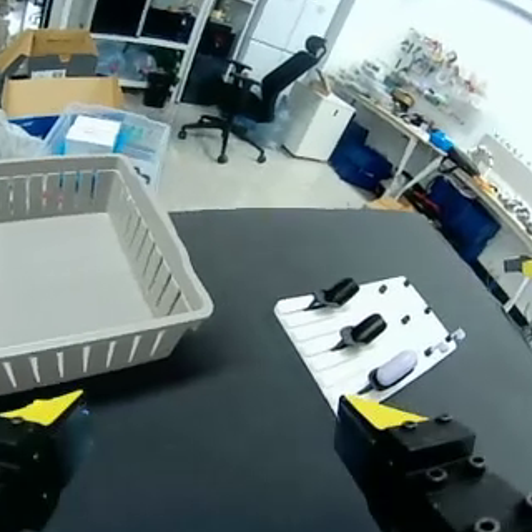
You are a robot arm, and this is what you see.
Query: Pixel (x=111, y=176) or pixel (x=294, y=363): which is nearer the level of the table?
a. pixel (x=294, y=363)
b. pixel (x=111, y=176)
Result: a
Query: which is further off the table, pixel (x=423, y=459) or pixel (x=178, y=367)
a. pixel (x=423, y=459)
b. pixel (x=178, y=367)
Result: a
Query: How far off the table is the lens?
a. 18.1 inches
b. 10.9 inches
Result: b
